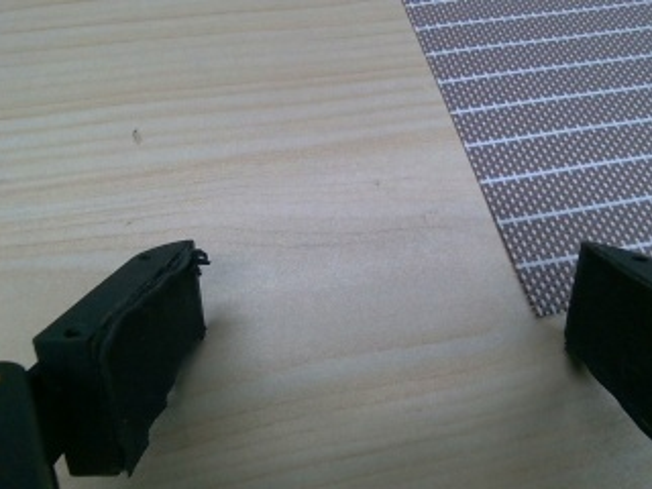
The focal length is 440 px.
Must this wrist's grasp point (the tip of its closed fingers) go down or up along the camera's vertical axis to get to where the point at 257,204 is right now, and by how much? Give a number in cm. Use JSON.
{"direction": "up", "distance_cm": 1.8}

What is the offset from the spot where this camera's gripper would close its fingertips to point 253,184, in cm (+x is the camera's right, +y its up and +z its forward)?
(-3.5, 2.4, 0.8)

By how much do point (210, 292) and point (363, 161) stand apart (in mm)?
53

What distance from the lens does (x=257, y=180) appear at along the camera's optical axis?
0.397 ft

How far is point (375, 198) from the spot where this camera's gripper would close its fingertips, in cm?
2.0

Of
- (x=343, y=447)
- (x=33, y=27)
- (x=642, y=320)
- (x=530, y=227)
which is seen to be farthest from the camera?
(x=33, y=27)

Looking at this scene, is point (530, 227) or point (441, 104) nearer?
point (530, 227)

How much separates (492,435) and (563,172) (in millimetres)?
73

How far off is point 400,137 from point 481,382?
0.070 m

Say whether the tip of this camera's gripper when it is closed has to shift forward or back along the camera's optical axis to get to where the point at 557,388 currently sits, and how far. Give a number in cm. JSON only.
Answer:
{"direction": "back", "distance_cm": 2.0}

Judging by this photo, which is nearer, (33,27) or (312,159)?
(312,159)

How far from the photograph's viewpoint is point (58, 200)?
0.120 metres

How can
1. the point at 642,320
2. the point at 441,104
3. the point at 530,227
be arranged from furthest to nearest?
the point at 441,104 > the point at 530,227 > the point at 642,320

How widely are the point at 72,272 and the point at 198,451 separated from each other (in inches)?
2.13

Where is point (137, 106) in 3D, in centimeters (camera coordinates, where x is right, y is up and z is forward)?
(-5.6, 4.1, 13.5)

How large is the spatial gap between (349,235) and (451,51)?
76 millimetres

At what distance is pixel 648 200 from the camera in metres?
0.113

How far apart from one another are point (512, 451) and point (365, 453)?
0.030 meters

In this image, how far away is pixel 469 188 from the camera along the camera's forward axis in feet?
0.384

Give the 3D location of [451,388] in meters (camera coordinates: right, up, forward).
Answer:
(0.027, -0.031, 0.094)

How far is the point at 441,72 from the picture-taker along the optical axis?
0.452 feet

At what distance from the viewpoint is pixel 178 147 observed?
127 mm

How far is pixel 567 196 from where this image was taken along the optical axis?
115 mm

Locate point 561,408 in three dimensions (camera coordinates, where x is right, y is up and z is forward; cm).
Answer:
(5.0, -3.5, 9.1)

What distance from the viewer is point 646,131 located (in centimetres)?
12.4

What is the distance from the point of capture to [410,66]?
0.458ft

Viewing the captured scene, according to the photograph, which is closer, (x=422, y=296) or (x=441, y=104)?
(x=422, y=296)
